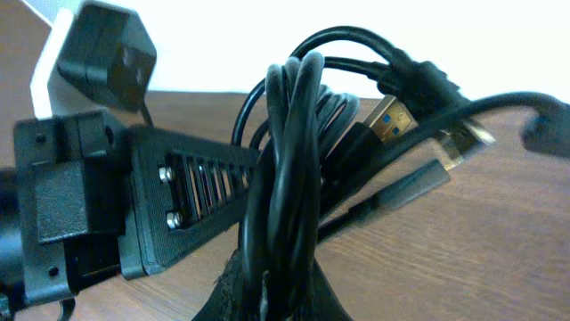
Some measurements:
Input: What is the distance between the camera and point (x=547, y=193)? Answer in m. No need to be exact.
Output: 0.30 m
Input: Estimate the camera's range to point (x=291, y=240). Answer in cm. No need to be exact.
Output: 7 cm
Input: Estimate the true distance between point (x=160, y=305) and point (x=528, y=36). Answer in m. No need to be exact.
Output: 0.57 m
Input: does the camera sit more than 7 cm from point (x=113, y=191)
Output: yes
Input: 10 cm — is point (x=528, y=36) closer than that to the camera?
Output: no
